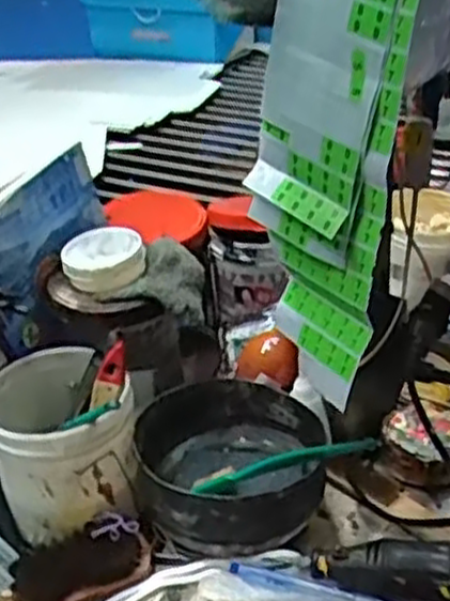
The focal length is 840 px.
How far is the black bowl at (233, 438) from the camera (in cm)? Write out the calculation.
Endpoints: (136, 469), (326, 469)
Actual size ≈ 16.1 cm
Size in pixels = 326 - 136 = 190 px
Distance from the camera = focal length * actual size / size in pixels = 840 * 16.1 / 190 = 71.2 cm
